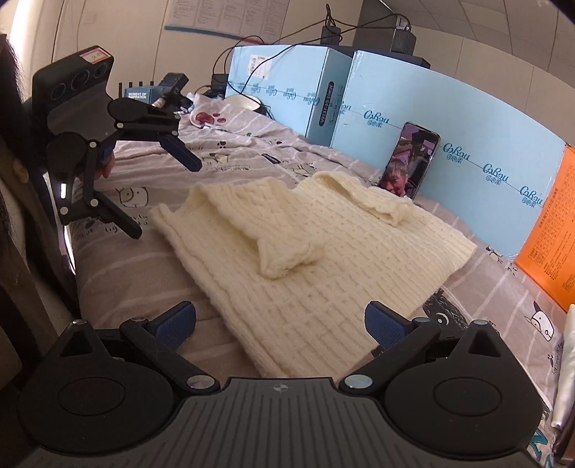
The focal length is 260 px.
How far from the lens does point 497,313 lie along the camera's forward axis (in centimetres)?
23.4

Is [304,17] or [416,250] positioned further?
[304,17]

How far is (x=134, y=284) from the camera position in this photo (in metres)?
0.169

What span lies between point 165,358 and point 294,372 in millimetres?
100

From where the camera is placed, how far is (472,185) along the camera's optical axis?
0.388 meters

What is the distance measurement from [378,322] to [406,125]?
17.38 inches

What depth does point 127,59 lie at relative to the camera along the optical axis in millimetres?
1479

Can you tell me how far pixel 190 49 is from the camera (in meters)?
1.794

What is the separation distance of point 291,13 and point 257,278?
125.68 inches

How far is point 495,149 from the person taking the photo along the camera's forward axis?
13.31 inches

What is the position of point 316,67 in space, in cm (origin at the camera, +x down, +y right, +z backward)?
(-43.3, 9.7, -57.4)

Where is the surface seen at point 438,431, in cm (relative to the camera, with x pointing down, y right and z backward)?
(3.8, 3.1, -3.5)

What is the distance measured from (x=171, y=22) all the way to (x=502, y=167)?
2.386m

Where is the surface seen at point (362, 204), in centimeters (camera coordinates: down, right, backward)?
(-4.4, 10.6, -32.6)

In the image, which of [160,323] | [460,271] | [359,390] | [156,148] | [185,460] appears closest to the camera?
[185,460]

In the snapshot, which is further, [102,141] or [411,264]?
[411,264]

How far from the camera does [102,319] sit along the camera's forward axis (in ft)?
0.455

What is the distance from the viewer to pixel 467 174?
0.386 meters

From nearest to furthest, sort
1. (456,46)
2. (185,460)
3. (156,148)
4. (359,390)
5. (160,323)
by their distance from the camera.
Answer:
(185,460), (359,390), (160,323), (156,148), (456,46)

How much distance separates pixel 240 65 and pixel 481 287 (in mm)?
923

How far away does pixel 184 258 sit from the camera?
0.629ft

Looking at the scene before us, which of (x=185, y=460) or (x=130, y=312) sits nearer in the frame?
(x=185, y=460)

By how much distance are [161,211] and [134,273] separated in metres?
0.076
